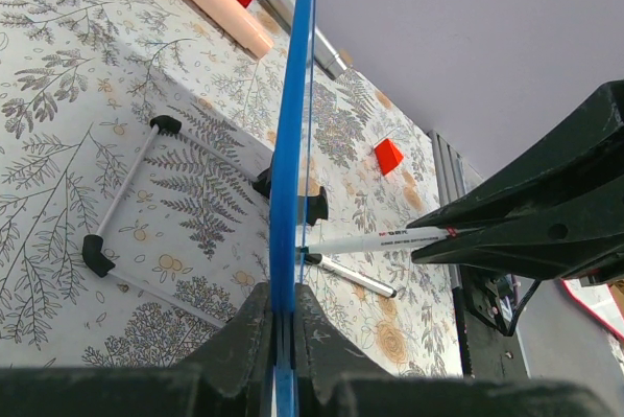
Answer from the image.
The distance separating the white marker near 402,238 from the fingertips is 4.4 in.
